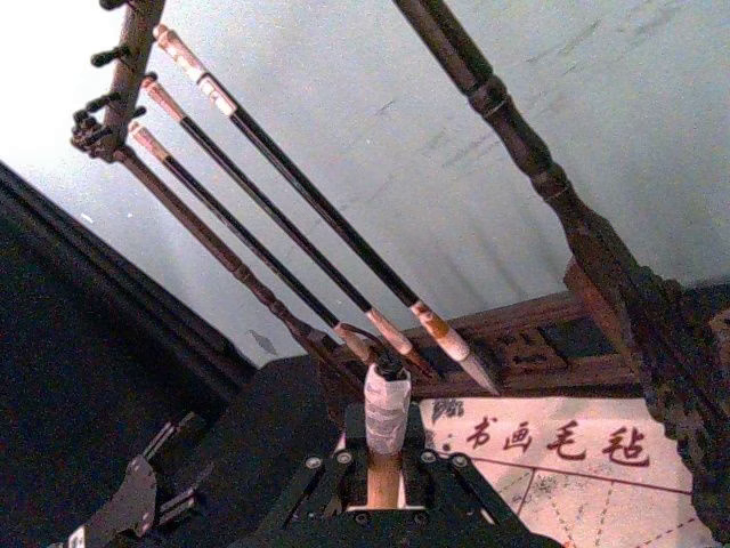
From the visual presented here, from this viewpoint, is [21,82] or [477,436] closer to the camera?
[477,436]

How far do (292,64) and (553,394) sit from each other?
306 millimetres

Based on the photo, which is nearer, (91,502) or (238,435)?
(238,435)

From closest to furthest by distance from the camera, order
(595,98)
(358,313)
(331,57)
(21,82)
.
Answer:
1. (595,98)
2. (331,57)
3. (358,313)
4. (21,82)

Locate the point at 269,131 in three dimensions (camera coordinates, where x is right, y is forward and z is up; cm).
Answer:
(-8.4, 40.9, 13.0)

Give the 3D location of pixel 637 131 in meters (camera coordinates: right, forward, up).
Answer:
(0.154, 0.249, 0.080)

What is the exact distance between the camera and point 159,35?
20.2cm

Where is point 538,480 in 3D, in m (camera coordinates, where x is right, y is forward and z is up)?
(0.107, 0.270, -0.125)

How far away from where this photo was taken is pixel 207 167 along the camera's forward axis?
1.630 ft

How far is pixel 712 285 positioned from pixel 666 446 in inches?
4.80

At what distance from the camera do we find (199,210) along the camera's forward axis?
0.572 m

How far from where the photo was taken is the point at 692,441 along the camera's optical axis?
18.4cm

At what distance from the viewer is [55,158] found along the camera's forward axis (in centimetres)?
72.0

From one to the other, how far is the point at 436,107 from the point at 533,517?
261 mm

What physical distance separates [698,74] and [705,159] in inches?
1.92

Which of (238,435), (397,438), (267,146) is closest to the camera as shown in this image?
(397,438)

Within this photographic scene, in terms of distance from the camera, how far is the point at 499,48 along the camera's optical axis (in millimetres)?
253

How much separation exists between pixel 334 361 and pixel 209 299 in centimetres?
54.4

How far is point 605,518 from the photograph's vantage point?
0.227 meters

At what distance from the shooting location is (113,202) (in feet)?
2.403

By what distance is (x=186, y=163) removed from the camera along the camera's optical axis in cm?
51.2

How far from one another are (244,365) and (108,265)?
0.339 metres

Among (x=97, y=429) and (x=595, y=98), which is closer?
(x=595, y=98)
